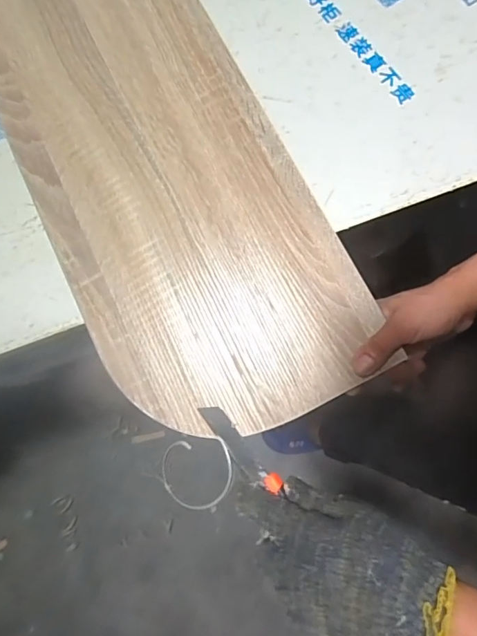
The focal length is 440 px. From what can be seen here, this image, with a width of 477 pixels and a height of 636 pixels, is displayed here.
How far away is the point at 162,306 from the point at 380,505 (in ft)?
3.25

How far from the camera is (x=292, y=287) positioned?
1.287 feet

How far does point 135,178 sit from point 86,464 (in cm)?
104.9

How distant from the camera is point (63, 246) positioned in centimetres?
41.9

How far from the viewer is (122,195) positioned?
419mm

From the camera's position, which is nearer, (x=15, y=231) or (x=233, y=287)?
(x=233, y=287)

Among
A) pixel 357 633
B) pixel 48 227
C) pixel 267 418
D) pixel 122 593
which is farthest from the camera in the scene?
pixel 122 593

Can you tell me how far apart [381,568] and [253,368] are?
0.17 m

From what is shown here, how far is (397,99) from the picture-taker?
42.0cm

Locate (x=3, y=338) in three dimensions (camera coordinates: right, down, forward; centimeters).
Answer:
(-21.7, 1.7, 42.6)

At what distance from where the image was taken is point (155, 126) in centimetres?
42.4

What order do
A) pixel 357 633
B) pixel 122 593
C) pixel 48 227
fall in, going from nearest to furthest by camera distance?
pixel 357 633 → pixel 48 227 → pixel 122 593

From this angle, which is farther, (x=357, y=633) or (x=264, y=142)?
(x=264, y=142)

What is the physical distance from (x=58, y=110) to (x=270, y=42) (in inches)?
8.92

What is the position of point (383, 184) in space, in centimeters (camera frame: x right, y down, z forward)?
(13.9, -12.9, 41.0)

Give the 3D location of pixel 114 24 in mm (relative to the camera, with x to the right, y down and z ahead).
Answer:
(-128, -305, 443)

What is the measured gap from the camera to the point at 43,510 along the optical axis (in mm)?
1241

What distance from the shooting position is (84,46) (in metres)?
0.44

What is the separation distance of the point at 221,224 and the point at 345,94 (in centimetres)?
18.5

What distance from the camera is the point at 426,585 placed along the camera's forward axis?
296 millimetres

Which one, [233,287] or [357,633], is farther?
[233,287]

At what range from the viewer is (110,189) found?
1.379 feet

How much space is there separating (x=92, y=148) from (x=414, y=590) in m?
0.45
